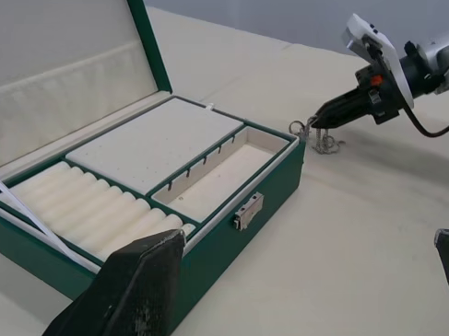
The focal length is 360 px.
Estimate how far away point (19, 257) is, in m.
0.273
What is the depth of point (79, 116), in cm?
33.2
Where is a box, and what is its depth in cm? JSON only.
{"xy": [112, 159], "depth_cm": 30.6}
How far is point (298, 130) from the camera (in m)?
0.478
